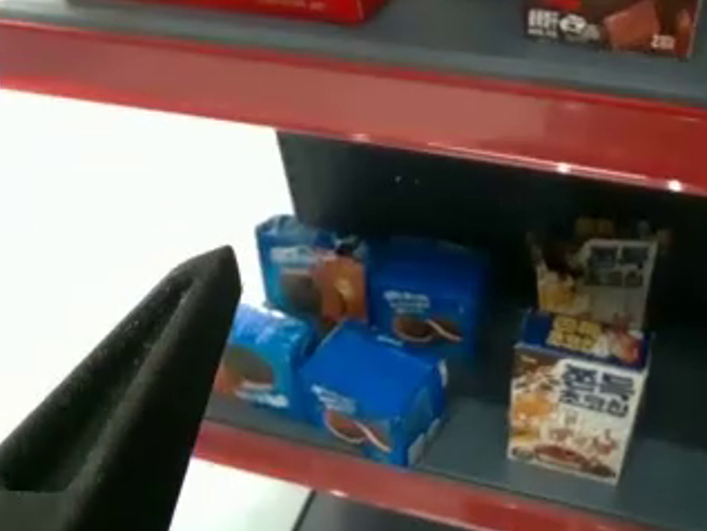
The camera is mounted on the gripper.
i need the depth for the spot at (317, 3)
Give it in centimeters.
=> 41.7 cm
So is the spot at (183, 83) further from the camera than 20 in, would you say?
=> no
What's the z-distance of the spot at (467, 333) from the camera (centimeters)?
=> 70.7 cm
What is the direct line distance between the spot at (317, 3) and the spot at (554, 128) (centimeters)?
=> 14.9 cm
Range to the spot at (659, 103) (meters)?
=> 0.341 m
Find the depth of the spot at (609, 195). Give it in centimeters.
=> 69.6 cm
